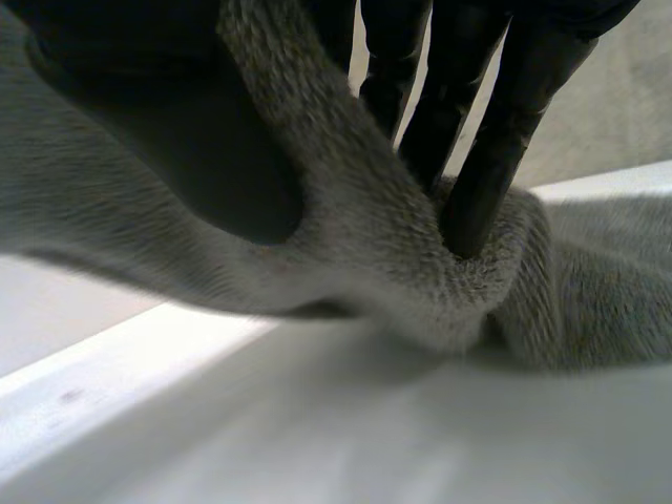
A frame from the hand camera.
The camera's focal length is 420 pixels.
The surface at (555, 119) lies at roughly 55.4 cm from the camera.
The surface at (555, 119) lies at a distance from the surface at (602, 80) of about 6.6 cm.
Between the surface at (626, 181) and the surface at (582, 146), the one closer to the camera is the surface at (626, 181).
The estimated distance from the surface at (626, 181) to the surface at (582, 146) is 9.4 cm.
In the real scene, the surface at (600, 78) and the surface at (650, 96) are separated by 5.9 cm, point to point.
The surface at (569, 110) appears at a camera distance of 54.2 cm.
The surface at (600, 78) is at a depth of 51.1 cm.
